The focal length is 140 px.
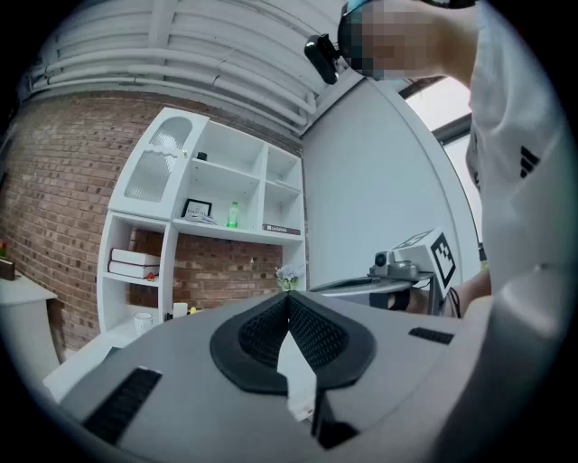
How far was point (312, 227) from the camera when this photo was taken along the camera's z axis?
1.212 meters

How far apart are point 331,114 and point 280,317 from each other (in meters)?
1.782

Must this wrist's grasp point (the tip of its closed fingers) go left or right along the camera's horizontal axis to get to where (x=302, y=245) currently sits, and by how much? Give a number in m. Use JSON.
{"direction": "right", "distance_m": 0.091}

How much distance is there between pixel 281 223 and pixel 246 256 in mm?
355

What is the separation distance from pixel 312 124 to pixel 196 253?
1842 millimetres

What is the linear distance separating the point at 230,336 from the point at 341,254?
0.976m

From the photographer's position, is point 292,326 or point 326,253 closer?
point 292,326

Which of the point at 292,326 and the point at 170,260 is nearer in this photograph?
the point at 292,326

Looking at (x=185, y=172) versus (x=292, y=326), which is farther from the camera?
(x=185, y=172)

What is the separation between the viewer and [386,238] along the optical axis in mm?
691

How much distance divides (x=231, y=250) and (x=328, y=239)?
0.720m

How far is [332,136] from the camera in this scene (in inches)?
45.67

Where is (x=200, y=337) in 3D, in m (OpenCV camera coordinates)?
(-0.040, 0.051, 0.046)

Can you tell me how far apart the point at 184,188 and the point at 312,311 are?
0.804 metres

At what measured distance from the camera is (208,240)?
0.799m

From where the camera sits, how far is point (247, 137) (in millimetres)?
784

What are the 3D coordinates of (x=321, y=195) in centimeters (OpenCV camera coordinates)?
(31.1, -28.0, 117.4)

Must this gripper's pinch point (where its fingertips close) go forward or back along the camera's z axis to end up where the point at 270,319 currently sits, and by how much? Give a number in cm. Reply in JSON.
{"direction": "back", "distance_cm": 3.1}

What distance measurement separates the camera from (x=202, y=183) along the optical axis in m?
0.751

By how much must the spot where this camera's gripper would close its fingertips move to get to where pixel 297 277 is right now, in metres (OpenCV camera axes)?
(0.056, 0.248, 0.681)

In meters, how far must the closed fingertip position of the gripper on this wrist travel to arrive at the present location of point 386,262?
0.132

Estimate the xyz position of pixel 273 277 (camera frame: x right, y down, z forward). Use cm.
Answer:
(-10.5, 37.9, 99.4)

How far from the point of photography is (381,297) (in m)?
0.121

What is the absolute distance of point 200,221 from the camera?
537 mm

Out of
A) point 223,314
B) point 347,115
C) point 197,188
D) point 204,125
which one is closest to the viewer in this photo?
point 223,314

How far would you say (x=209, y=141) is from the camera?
2.522 feet

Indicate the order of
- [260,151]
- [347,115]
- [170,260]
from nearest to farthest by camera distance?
[170,260] → [260,151] → [347,115]
